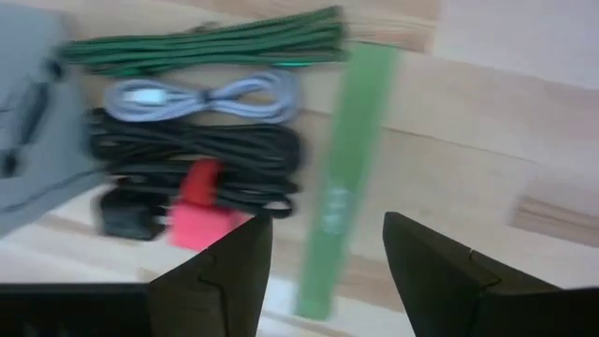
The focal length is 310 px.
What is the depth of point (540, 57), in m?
0.158
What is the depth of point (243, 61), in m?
0.174
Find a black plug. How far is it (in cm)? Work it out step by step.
Position in the image: (129, 209)
Edges: (101, 210), (155, 218)
Span in pixels = √((155 - 101)² + (218 - 210)²) = 55 px
Physical span ≈ 3.8 cm
Distance from the camera = focal length × physical span / span in pixels = 310 × 3.8 / 55 = 21.4 cm
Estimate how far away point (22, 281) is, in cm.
29.2
